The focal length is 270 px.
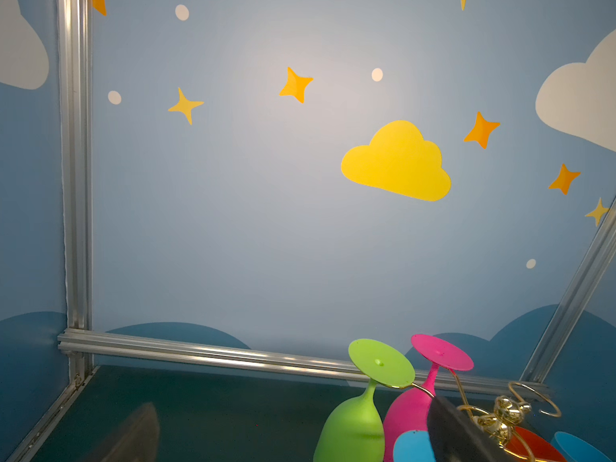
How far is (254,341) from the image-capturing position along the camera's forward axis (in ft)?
1.979

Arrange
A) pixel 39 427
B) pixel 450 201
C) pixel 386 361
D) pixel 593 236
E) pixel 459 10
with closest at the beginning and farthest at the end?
pixel 386 361
pixel 39 427
pixel 459 10
pixel 450 201
pixel 593 236

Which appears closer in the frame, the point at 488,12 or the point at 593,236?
the point at 488,12

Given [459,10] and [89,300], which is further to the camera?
[459,10]

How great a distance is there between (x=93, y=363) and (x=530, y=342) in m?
1.105

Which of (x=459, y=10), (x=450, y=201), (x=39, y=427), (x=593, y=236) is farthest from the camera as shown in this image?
(x=593, y=236)

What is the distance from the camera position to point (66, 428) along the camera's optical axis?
400 millimetres

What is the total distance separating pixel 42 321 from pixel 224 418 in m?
0.372

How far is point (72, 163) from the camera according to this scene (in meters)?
0.450

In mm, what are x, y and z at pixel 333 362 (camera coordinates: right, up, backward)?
(59, -296, -623)

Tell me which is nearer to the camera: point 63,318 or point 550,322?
point 63,318

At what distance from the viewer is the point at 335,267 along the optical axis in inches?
23.76

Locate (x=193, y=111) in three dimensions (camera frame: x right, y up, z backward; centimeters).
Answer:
(-20.3, 19.2, -48.0)

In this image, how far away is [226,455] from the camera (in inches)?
17.08

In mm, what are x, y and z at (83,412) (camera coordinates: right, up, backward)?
(-408, -305, -431)

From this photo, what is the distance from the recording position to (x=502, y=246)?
676mm

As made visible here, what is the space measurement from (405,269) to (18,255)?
2.387 ft

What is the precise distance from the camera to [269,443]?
474mm

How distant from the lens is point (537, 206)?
0.668 m

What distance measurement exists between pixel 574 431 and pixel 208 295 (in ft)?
3.172

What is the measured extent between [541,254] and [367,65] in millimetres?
605

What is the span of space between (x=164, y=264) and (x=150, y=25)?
37.7cm

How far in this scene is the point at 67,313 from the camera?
0.485 metres
